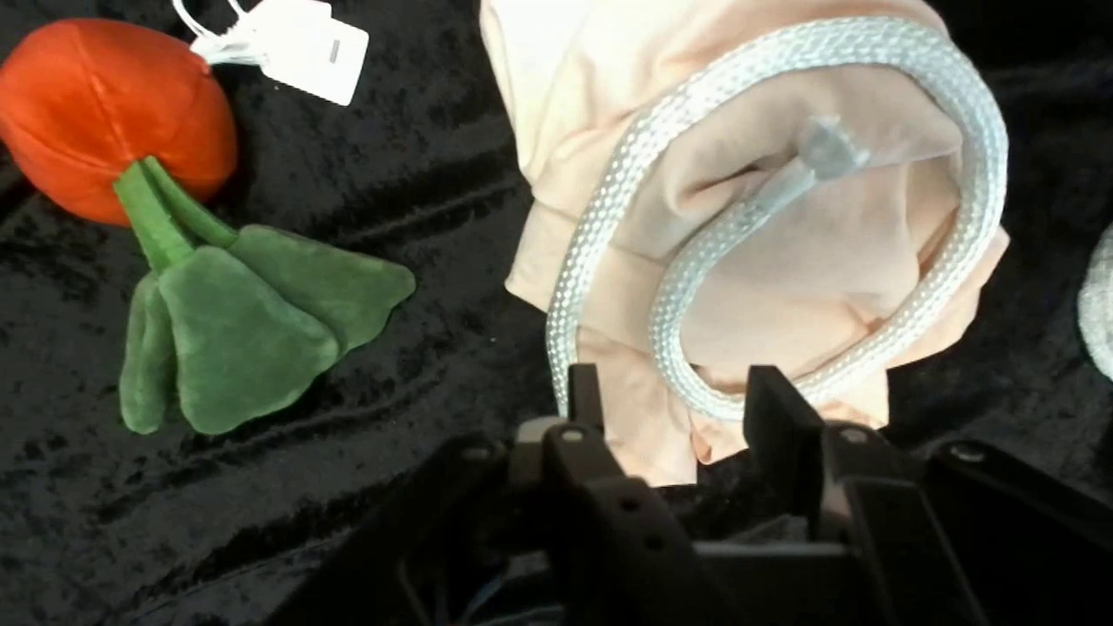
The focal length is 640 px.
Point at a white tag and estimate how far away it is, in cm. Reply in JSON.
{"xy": [315, 62], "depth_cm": 28.1}
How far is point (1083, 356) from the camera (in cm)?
31.8
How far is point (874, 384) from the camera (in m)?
0.299
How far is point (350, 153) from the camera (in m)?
0.291
